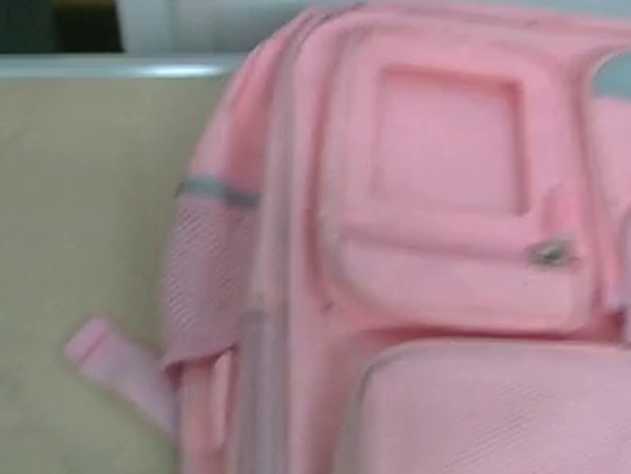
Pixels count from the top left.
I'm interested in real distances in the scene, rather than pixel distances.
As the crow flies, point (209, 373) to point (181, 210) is 3.2 inches.
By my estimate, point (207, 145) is 15.6 inches from the camera.
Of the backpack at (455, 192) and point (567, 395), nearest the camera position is point (567, 395).
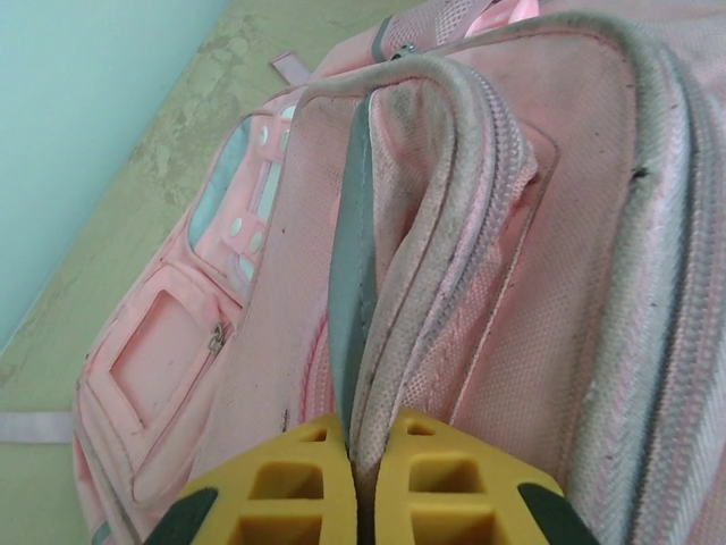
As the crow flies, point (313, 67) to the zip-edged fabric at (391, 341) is 19.1 inches.
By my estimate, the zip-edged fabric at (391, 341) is 3.0 inches from the camera.
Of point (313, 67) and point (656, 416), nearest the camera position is point (656, 416).
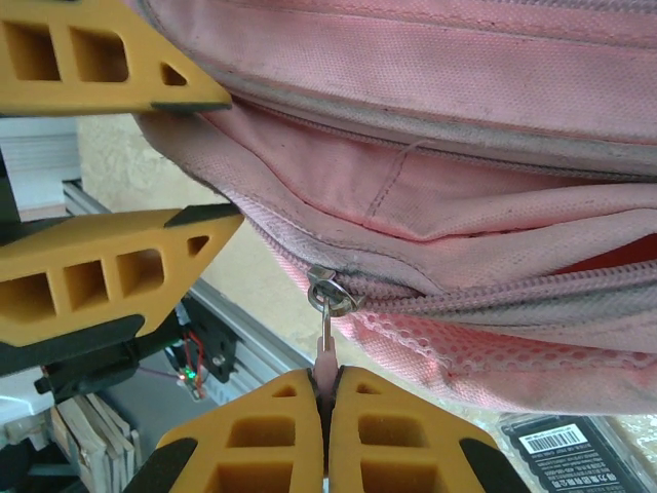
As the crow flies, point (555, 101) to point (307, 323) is 10.1 inches.
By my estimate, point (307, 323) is 13.2 inches from the camera.
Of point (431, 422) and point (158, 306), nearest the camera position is point (431, 422).
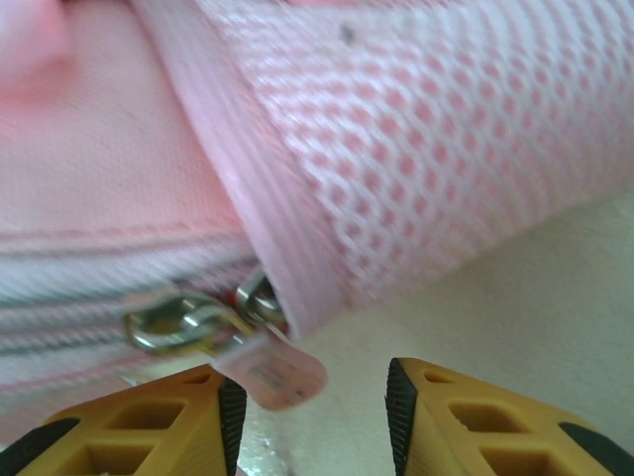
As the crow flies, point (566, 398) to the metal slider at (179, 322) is 5.9 inches.
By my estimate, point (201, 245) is 2.7 inches from the camera.
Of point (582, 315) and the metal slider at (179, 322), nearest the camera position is the metal slider at (179, 322).
